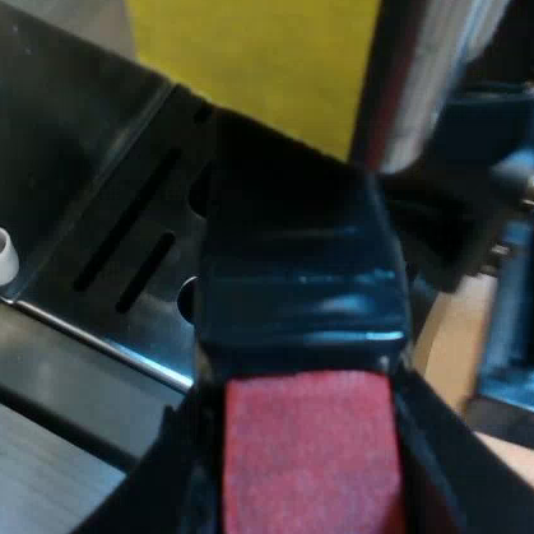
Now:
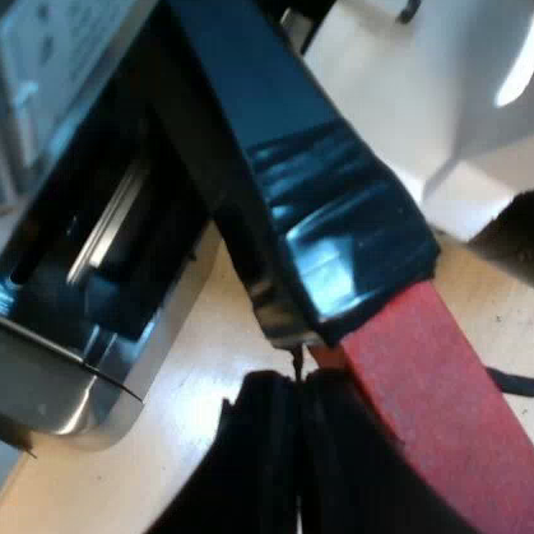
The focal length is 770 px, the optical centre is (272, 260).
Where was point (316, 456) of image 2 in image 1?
on the gripper
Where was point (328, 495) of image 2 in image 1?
on the gripper
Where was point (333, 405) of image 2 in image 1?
on the gripper
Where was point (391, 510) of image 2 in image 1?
on the gripper
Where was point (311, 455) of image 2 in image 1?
on the gripper
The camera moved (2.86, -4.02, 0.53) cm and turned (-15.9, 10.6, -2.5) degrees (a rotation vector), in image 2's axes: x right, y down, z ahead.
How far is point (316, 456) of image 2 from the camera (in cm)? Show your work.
Same point in image 1: it moves with the camera, so can't triangulate
Estimated depth ≈ 9.2 cm
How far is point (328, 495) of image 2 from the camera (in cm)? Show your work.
Same point in image 1: it moves with the camera, so can't triangulate
Estimated depth ≈ 8.4 cm
